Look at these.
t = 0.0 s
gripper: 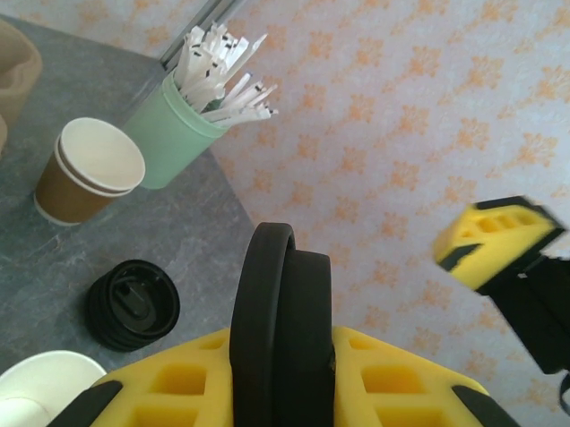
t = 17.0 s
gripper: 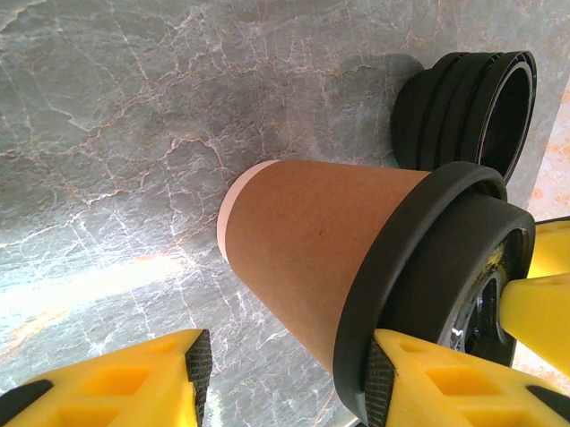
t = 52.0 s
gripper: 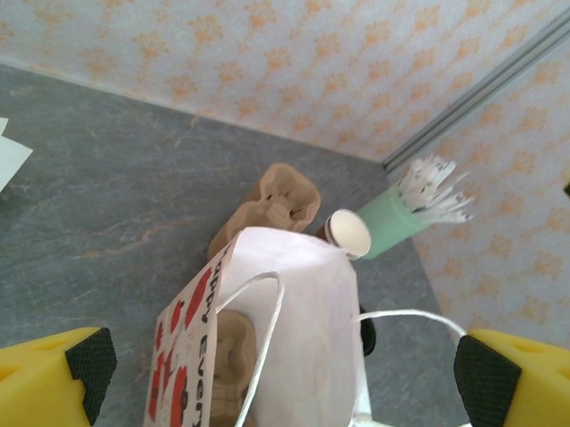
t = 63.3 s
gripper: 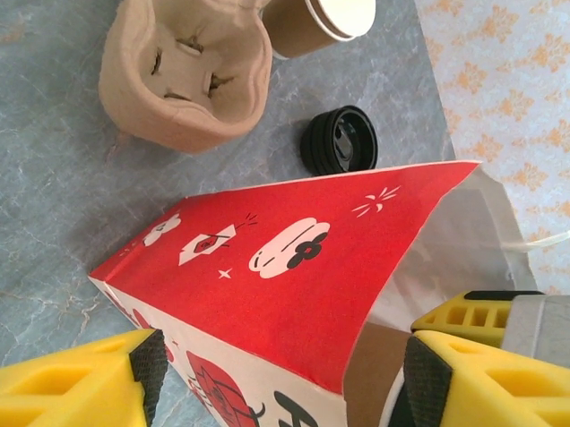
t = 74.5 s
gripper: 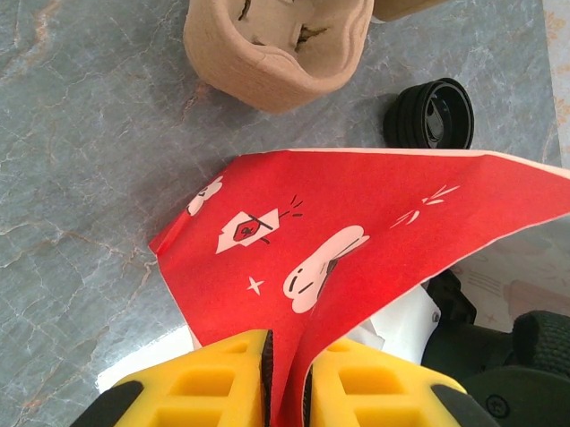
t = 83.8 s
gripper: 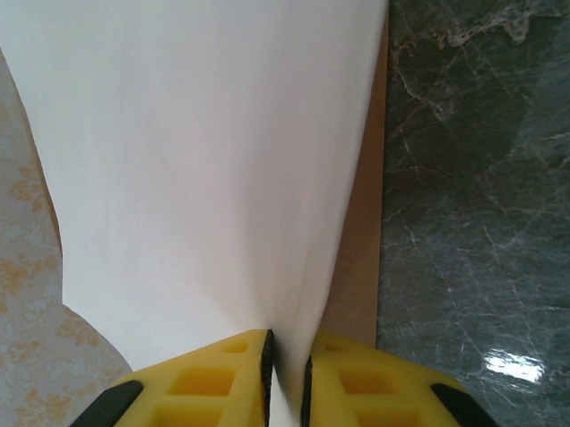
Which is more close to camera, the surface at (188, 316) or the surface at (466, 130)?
the surface at (466, 130)

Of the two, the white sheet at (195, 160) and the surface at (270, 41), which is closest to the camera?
the surface at (270, 41)

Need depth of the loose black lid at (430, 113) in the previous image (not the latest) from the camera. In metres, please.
0.370m

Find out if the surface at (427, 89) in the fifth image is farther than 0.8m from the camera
no

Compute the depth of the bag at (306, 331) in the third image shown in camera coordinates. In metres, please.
0.361m

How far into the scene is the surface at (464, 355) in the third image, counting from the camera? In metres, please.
0.091m

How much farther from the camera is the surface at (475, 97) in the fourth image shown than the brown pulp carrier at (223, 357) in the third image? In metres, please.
0.214m

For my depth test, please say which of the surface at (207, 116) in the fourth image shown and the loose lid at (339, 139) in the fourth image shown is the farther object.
the loose lid at (339, 139) in the fourth image shown

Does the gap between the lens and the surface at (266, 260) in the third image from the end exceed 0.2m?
no

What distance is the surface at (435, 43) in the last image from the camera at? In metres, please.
0.098m

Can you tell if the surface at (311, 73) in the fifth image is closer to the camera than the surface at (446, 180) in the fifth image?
no

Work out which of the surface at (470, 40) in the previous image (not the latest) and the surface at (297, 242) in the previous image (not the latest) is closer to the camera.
the surface at (297, 242) in the previous image (not the latest)

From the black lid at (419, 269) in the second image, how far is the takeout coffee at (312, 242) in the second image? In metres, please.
0.033m

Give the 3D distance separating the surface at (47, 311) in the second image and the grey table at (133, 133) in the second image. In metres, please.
0.071m

